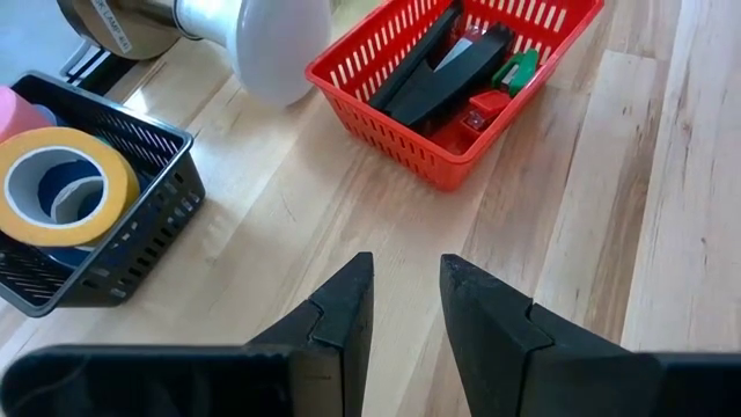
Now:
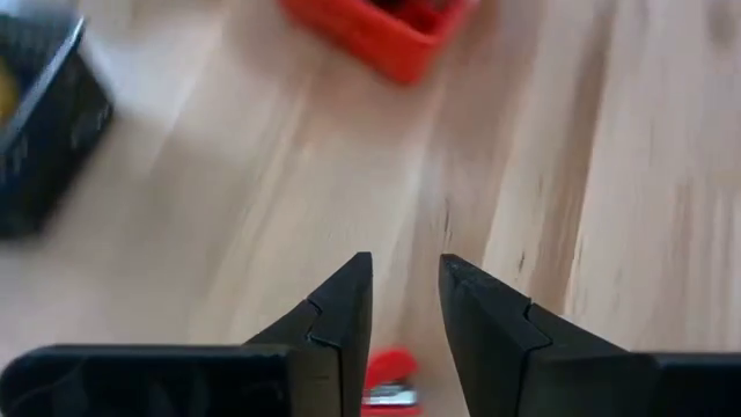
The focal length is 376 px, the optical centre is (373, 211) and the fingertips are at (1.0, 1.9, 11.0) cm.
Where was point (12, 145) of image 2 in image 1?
[128, 219]
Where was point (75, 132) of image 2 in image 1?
[172, 215]
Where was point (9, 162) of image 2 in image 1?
[123, 235]
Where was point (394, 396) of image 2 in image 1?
out of view
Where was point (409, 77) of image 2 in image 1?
[446, 186]
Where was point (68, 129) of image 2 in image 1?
[169, 211]
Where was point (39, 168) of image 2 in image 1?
[143, 240]
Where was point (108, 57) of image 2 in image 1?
[207, 157]
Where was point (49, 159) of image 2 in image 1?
[150, 234]
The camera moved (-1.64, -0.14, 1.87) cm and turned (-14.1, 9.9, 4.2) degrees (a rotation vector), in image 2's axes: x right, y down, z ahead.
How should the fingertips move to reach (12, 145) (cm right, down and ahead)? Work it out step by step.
Same point in image 1: (128, 219)
Lens distortion: small
Without the rotation = (128, 219) rotated by (14.1, -9.9, -4.2) degrees = (13, 143)
Parallax in y = 143 - 145 = -2 px, too small to triangulate
Depth ≈ 15.0 cm
Right of the camera ≈ -14.6 cm
Down from the camera ≈ -2.7 cm
From the fingertips = (right, down, depth) - fingertips = (-14.6, -2.7, 15.0) - (1.0, 1.9, 11.0) = (-15.6, -4.6, 4.0) cm
Would closing now pinch that exact spot? no
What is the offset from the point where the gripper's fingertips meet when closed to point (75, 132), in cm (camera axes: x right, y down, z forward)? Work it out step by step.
Same point in image 1: (172, 215)
Lens distortion: small
Without the rotation = (172, 215) rotated by (14.1, -9.9, -4.2) degrees = (69, 135)
Parallax in x = 69 - 75 = -6 px, too small to triangulate
Depth ≈ 18.2 cm
Right of the camera ≈ -14.6 cm
Down from the camera ≈ -3.9 cm
From the fingertips = (right, down, depth) - fingertips = (-14.6, -3.9, 18.2) - (1.0, 1.9, 11.0) = (-15.6, -5.8, 7.2) cm
Would closing now pinch that exact spot? no
